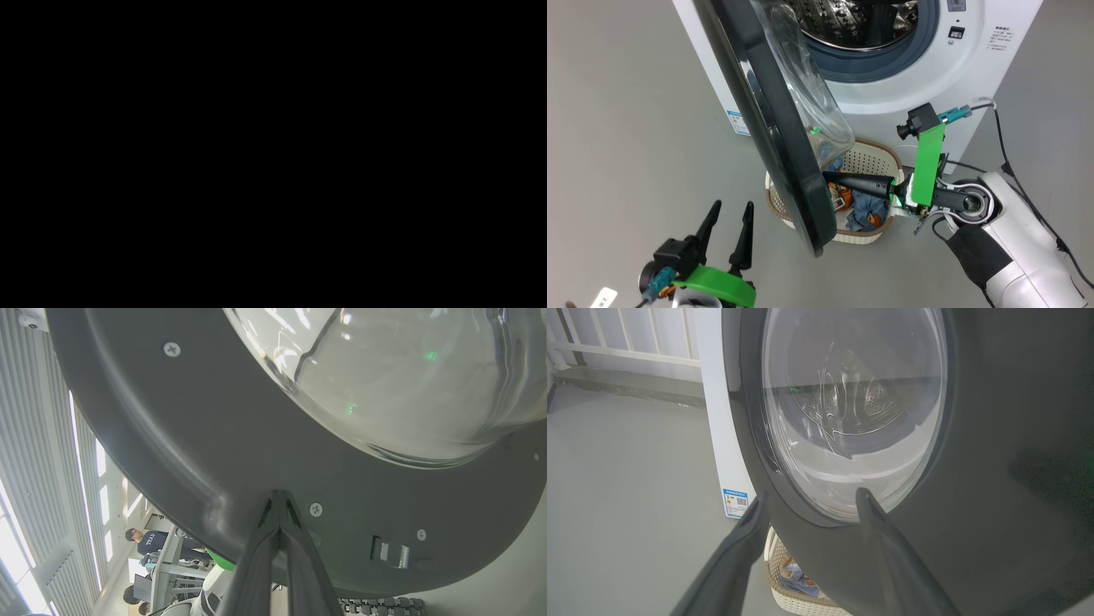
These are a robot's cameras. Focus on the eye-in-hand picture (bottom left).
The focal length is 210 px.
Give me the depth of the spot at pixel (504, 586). Around 36.6 cm.
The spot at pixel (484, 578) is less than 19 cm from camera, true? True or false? False.
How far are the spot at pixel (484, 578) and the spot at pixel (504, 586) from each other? Around 3.8 cm.
